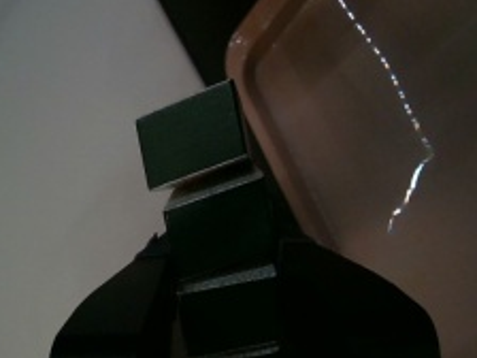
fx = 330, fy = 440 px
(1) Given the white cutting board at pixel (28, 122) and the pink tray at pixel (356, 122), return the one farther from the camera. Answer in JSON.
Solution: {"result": "white cutting board"}
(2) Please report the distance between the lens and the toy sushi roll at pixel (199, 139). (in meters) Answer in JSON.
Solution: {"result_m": 0.112}
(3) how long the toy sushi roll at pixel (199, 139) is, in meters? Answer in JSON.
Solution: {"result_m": 0.035}
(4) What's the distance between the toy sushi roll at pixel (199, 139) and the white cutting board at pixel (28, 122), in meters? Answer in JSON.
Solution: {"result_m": 0.216}
